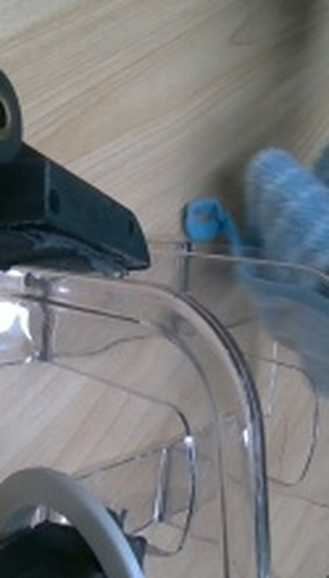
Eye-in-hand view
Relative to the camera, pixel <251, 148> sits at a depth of 307 mm.
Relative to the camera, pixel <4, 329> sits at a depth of 206 mm.
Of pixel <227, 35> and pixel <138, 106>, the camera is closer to pixel <138, 106>.
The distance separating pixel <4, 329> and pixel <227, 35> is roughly 176 mm.
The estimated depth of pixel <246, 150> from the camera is 305 mm.
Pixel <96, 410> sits 243 mm from the camera.
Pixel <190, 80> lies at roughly 266 mm from the camera.
